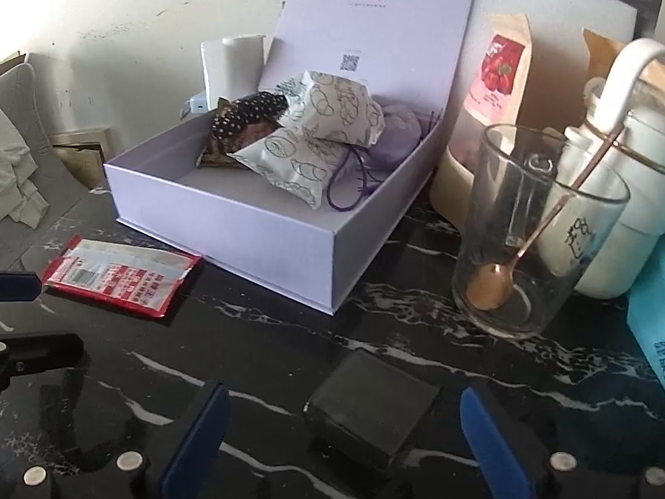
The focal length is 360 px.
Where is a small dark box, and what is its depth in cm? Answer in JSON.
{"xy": [368, 409], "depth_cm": 14.0}
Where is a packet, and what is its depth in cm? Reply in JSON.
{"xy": [132, 278], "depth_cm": 22.2}
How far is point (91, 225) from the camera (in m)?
0.282
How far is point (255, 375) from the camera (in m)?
0.189
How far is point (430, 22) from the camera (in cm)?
29.6
